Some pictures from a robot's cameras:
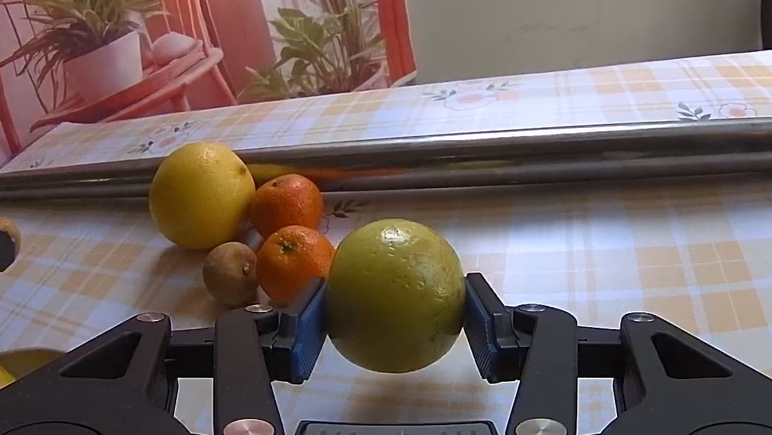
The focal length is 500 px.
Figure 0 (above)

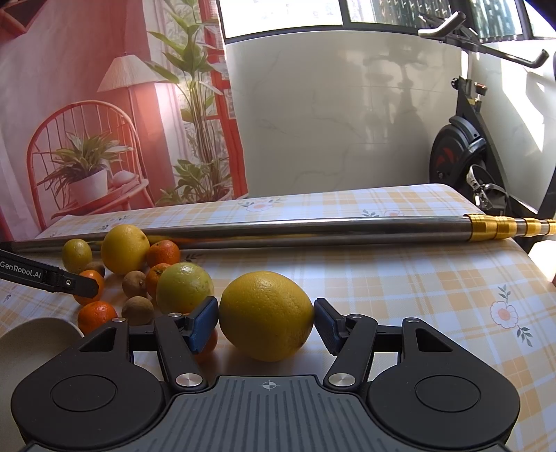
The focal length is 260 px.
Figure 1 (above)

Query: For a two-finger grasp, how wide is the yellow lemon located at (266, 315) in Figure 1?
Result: 4.9 centimeters.
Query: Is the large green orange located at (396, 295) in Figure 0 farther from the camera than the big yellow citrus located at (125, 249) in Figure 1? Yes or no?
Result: No.
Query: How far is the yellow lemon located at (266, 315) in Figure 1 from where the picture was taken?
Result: 11.8 centimeters.
